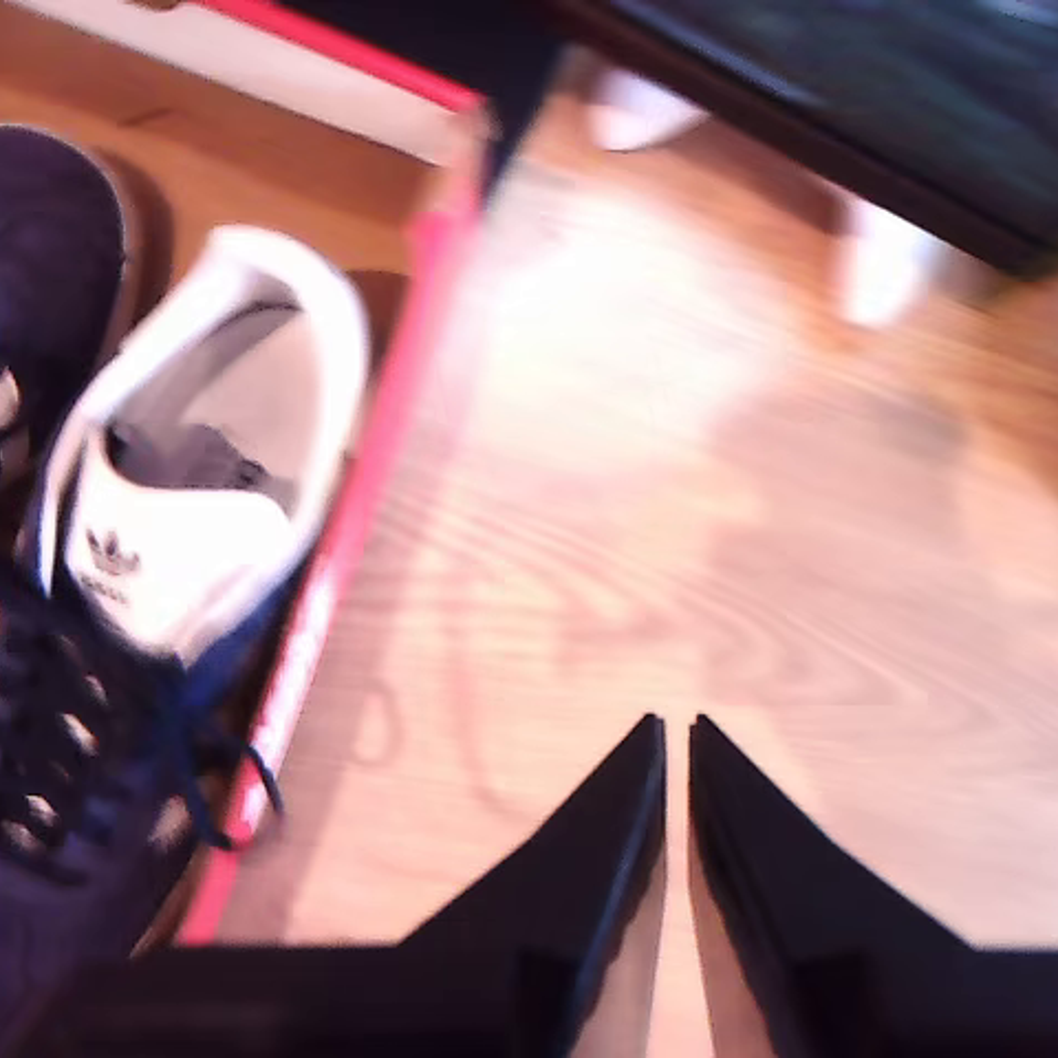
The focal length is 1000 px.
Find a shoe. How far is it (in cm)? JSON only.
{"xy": [36, 219], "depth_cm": 32.9}
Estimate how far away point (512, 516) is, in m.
0.400
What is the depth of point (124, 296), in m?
0.362
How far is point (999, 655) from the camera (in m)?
0.441
